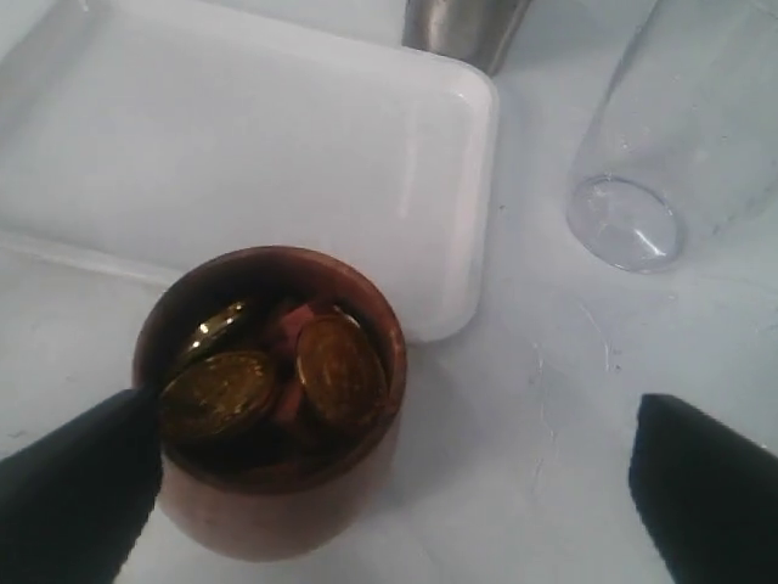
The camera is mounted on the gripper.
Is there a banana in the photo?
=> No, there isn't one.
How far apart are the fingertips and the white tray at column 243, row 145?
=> 0.201 m.
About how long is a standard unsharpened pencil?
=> A standard unsharpened pencil is about 19 centimetres long.
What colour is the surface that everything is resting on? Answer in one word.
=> White
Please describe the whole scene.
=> A brown, round container holding gold coin-like discs and some reddish pieces sits between two dark gripper fingers. Behind it is a white tray, with part of a silver metal object at the top edge. A clear, see-through container lies at the upper right on a pale surface with faint marks.
